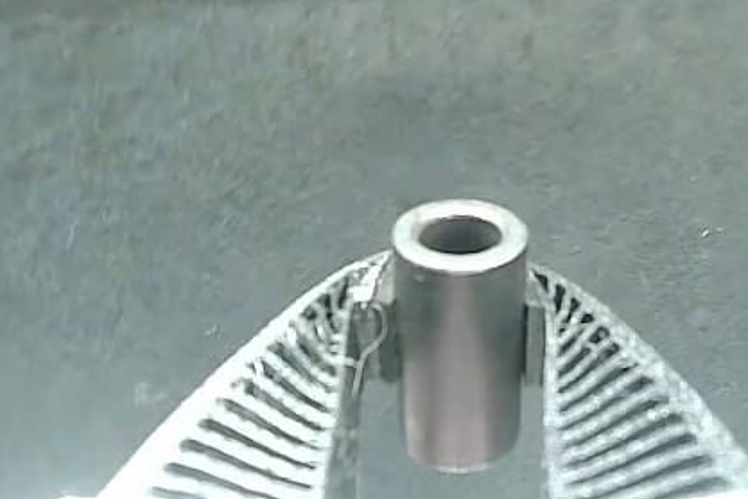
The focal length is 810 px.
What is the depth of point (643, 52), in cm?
31.0
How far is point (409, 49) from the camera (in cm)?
31.5
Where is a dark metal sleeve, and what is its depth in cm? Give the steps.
Pixel: (456, 327)
Edge pixels: (460, 200), (460, 471)
Size in pixels = 471 − 200 = 271 px
Actual size ≈ 4.3 cm
Depth = focal length × actual size / size in pixels = 810 × 4.3 / 271 = 12.9 cm
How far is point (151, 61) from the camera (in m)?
0.317
